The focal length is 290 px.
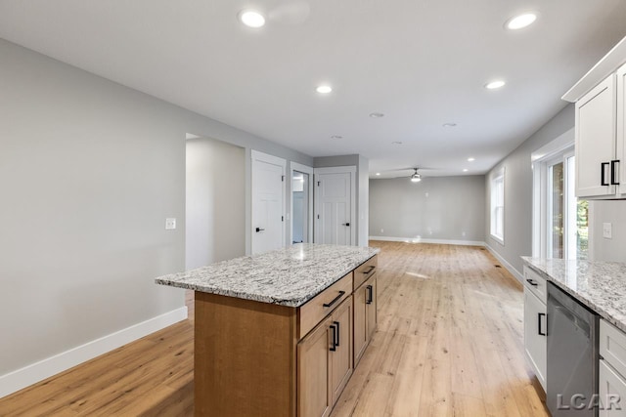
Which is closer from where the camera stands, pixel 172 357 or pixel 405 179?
pixel 172 357

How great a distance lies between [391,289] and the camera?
4.49 metres

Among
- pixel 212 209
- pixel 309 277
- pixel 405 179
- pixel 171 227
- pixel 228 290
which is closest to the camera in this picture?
pixel 228 290

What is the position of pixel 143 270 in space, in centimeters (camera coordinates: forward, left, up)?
(285, 164, -60)

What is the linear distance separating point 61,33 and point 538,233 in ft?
17.9

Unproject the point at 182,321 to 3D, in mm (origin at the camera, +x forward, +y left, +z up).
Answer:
(3230, 1434, -1246)

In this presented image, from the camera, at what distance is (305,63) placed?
2248mm

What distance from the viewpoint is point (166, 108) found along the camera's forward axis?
309cm

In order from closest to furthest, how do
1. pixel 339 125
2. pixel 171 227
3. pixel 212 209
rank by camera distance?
pixel 171 227 < pixel 339 125 < pixel 212 209

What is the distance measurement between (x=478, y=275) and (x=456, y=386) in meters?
3.91

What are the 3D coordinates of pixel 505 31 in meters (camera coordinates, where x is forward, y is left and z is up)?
(1.80, -1.18, 1.09)

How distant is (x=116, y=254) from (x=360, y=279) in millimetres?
2145

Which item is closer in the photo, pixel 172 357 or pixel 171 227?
pixel 172 357

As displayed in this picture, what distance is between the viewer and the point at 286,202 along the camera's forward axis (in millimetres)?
5348

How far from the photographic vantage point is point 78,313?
7.71 feet

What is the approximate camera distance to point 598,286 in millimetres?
1446

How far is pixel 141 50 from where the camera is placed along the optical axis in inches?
82.0

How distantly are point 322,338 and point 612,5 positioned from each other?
2.33 meters

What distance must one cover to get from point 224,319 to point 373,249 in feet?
5.37

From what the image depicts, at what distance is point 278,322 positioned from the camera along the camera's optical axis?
1305 mm

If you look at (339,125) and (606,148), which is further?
(339,125)

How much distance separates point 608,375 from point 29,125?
137 inches

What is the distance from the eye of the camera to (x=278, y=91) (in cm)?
279
